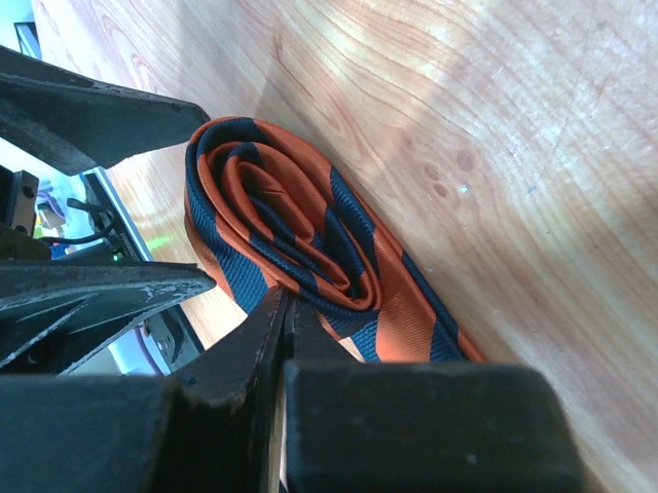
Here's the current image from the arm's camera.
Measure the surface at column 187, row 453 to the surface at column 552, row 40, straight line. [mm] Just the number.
93
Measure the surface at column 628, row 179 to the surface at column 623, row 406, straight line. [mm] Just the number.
52
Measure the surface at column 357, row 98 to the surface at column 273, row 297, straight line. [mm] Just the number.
64
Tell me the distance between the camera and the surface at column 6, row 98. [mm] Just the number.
148
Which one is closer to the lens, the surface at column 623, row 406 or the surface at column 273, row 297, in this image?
surface at column 623, row 406
